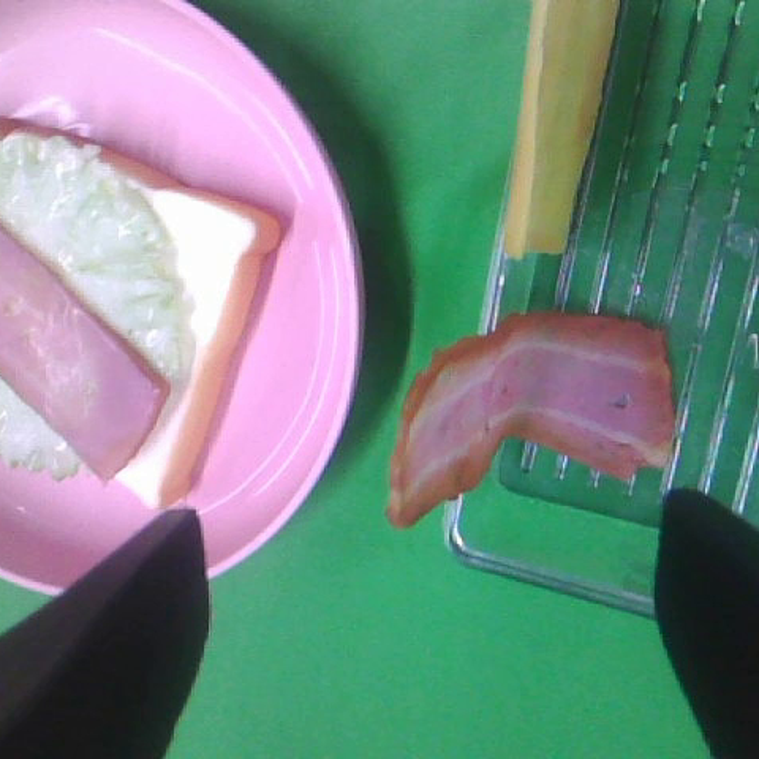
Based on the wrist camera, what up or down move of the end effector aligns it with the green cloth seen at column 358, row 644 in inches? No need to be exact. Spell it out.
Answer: Five inches down.
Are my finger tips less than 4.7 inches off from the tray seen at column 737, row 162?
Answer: Nope.
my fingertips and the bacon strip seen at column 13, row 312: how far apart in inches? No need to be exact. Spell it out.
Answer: Eight inches.
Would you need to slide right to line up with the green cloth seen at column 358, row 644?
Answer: Nope.
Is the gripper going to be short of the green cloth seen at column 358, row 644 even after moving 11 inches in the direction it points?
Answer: Nope.
